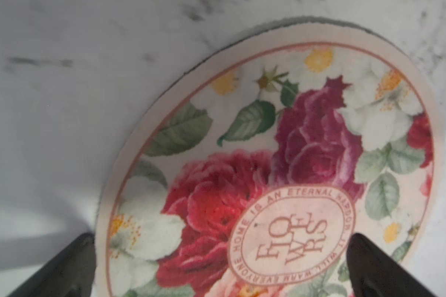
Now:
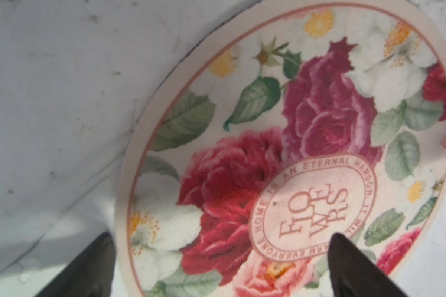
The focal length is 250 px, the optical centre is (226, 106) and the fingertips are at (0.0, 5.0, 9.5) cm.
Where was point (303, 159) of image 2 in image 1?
[288, 185]
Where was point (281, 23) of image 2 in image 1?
[284, 53]
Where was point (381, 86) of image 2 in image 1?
[369, 126]
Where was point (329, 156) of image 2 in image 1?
[313, 186]
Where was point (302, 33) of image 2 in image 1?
[302, 65]
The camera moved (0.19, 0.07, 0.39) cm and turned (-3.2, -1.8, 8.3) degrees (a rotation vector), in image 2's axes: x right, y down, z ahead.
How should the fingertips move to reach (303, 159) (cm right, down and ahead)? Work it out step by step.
Match in image 1: (288, 185)
Lens distortion: small
Corrected for the turn = (288, 185) rotated by (3.2, 1.8, -8.3) degrees = (305, 160)
Parallax in x = 305 - 303 = 2 px, too small to triangulate
Depth ≈ 11.1 cm
Right of the camera ≈ 3.4 cm
Down from the camera ≈ 2.2 cm
Offset = (right, down, depth) - fingertips = (3.4, 2.2, 11.1) - (0.0, 5.0, 9.5) = (3.4, -2.8, 1.6) cm
Between the fingers? no
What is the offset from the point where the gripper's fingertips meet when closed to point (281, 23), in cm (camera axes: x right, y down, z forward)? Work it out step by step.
Match in image 1: (284, 53)
Lens distortion: small
Corrected for the turn = (284, 53) rotated by (3.2, 1.8, -8.3) degrees = (284, 29)
Parallax in y = 29 - 23 = 6 px, too small to triangulate
Depth ≈ 9.0 cm
Right of the camera ≈ 2.0 cm
Down from the camera ≈ -2.8 cm
Offset = (right, down, depth) - fingertips = (2.0, -2.8, 9.0) - (0.0, 5.0, 9.5) = (2.0, -7.8, -0.5) cm
Between the fingers? no
